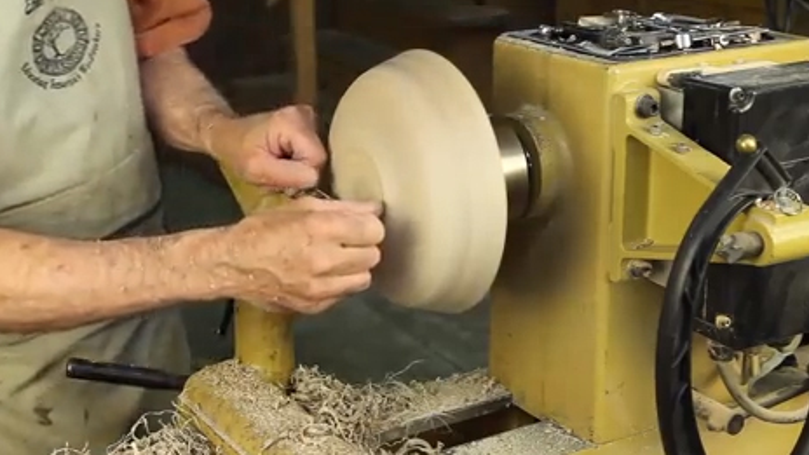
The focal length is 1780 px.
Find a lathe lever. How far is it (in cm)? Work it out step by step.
Pixel: (122, 375)
Opposite edges: (65, 366), (183, 382)
Apparent span = sqrt((183 - 65)^2 + (382 - 366)^2) = 119 px
True span ≈ 10.5 cm
Distance from the camera = focal length * true span / apparent span = 1780 * 10.5 / 119 = 157.1 cm
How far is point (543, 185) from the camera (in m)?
1.39
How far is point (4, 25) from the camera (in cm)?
161.8
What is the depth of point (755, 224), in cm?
123.2
